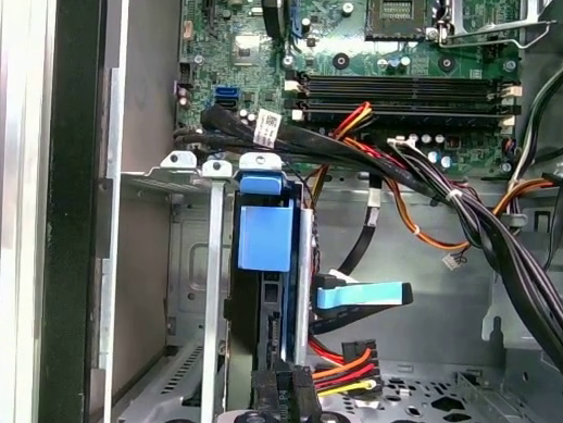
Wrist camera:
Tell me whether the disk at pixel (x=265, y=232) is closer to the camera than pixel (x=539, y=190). yes
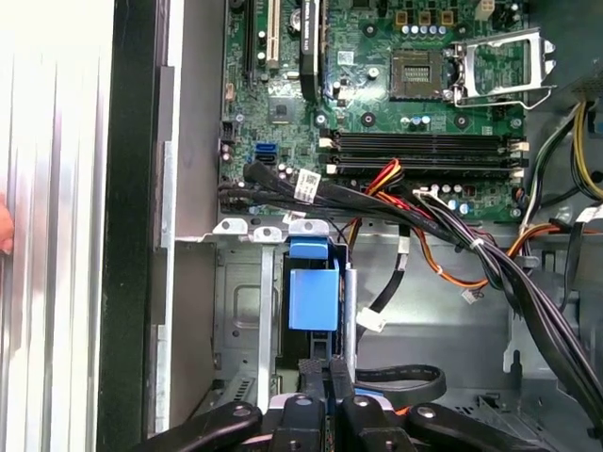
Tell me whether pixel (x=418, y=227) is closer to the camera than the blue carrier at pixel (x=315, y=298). no
